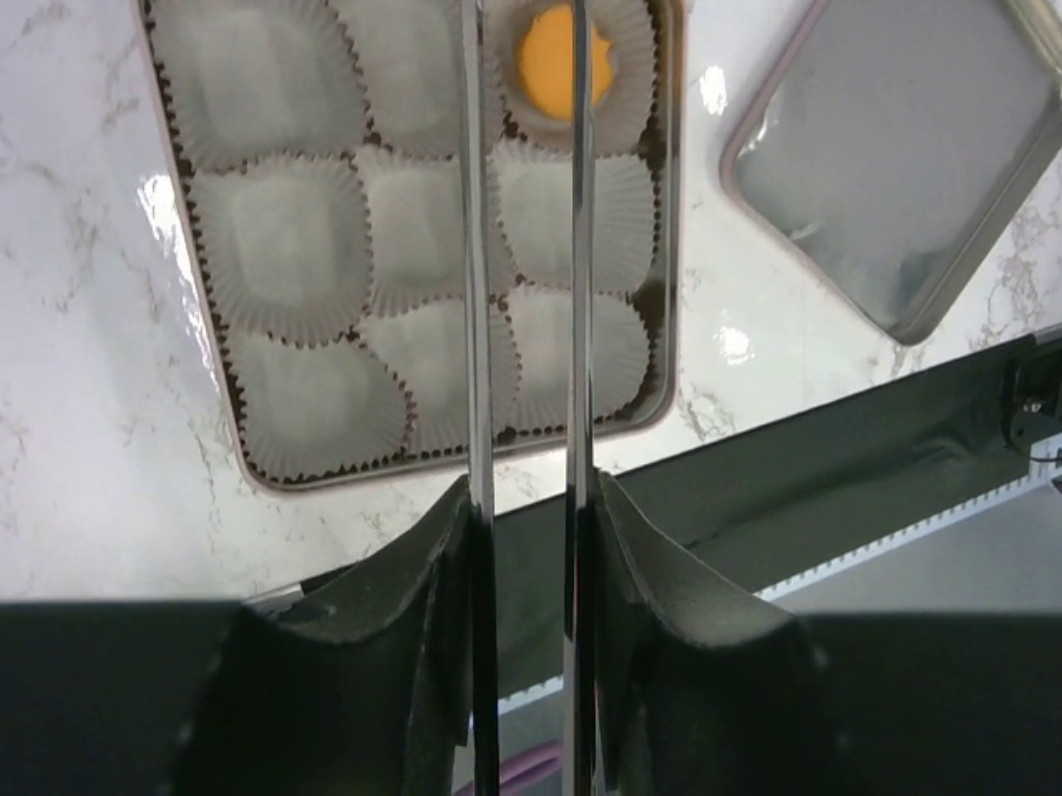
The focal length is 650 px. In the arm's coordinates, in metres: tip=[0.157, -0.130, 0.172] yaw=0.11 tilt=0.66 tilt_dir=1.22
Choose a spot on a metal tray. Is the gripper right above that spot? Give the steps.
Metal tray: pixel (898, 136)
Spot straight below the gripper: (422, 347)
Offset right in the image ≈ 0.263 m
Offset up in the image ≈ 0.095 m
Image right, in the arm's axes = (cos(yaw), sin(yaw)) = (cos(0.11), sin(0.11)) = (0.994, 0.110)
Image up, in the arm's axes = (-sin(yaw), cos(yaw)) = (-0.110, 0.994)
Move = offset right × image right + offset up × image up = 0.263 × (0.994, 0.110) + 0.095 × (-0.110, 0.994) = (0.251, 0.123) m
Goal = tip + move = (0.157, -0.130) + (0.251, 0.123) = (0.408, -0.007) m
Distance to move = √(0.251² + 0.123²) = 0.280 m
Lined up (within 0.02 m)? 0.280 ≥ 0.02, so no
